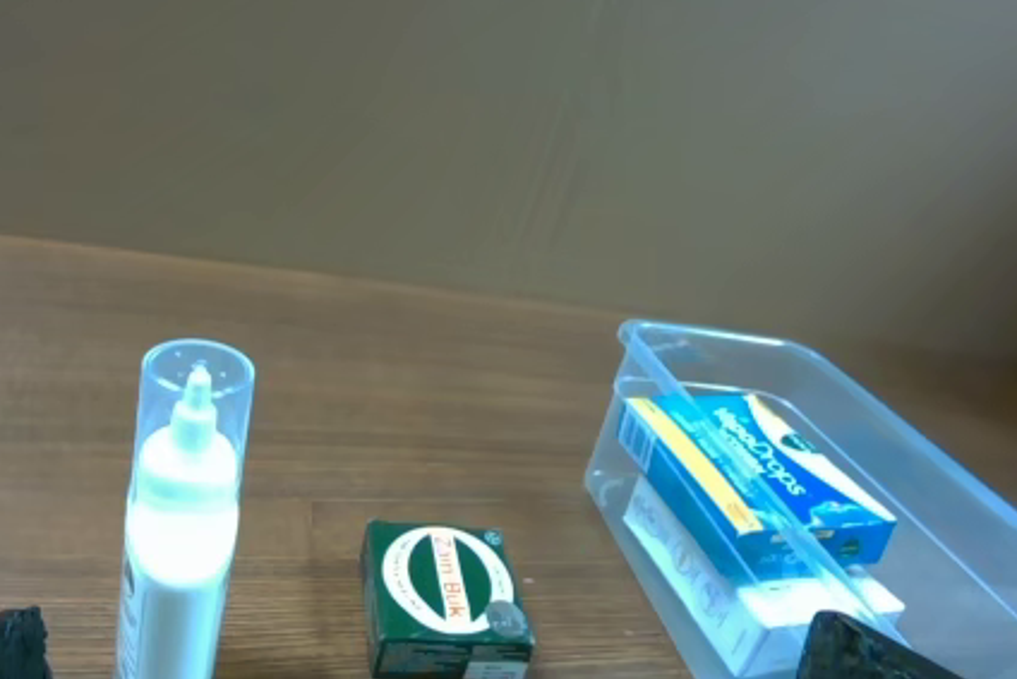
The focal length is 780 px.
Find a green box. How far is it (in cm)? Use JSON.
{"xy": [452, 634], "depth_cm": 30.1}
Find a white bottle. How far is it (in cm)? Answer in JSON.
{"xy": [183, 488], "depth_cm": 20.4}
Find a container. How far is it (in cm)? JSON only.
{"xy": [1015, 620], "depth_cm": 32.2}
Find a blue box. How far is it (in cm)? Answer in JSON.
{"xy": [706, 445], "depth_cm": 36.9}
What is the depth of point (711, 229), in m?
0.671
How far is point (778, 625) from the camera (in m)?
0.317
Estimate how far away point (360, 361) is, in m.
0.516
